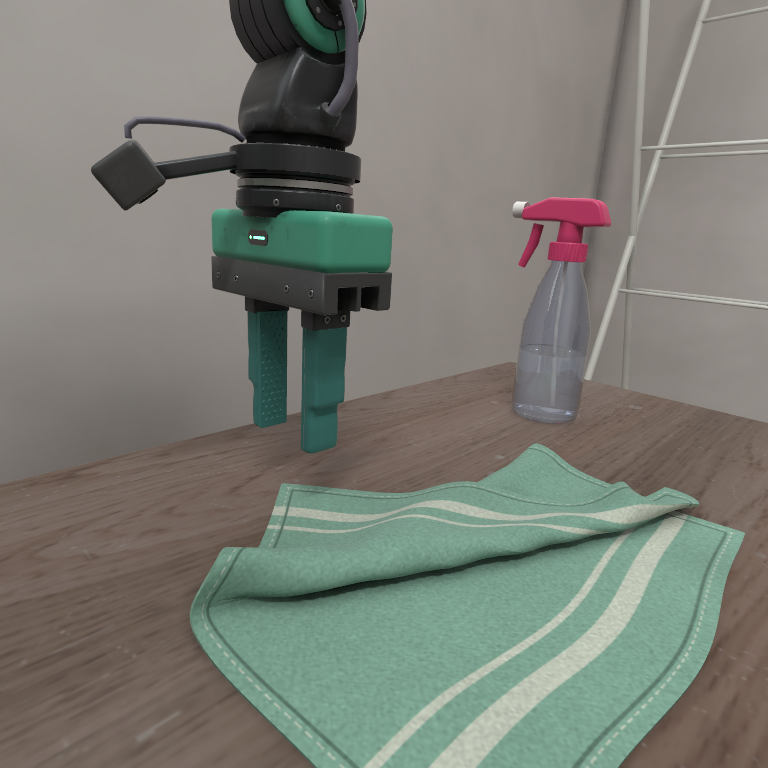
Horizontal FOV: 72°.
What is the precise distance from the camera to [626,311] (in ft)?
3.350

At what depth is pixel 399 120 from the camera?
0.823m

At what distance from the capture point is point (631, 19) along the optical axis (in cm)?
123.4

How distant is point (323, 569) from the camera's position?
0.239m

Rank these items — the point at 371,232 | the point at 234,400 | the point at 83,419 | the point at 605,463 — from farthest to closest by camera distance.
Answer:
the point at 234,400
the point at 83,419
the point at 605,463
the point at 371,232

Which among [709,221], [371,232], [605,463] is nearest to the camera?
[371,232]

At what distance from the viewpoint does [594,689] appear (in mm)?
202

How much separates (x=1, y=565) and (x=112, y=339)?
1.278ft

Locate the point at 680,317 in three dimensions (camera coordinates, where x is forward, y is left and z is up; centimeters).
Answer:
(126.0, -70.9, 15.9)

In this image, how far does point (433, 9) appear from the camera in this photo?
2.687ft

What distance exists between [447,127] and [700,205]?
676 mm

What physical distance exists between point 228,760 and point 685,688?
0.171 metres

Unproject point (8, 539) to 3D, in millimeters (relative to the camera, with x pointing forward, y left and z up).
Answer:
(275, 196, -81)

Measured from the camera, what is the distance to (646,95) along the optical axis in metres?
1.237

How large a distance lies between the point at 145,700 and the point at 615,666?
0.181 metres

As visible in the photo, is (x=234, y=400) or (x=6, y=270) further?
(x=234, y=400)

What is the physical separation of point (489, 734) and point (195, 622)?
12.2 centimetres

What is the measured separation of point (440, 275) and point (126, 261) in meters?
0.562

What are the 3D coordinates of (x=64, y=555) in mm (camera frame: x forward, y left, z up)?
(265, 160, -86)

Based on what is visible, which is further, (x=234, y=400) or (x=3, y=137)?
(x=234, y=400)

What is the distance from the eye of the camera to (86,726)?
0.177 m

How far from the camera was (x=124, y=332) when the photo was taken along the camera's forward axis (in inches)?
23.80

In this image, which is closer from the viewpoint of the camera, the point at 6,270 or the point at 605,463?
the point at 605,463
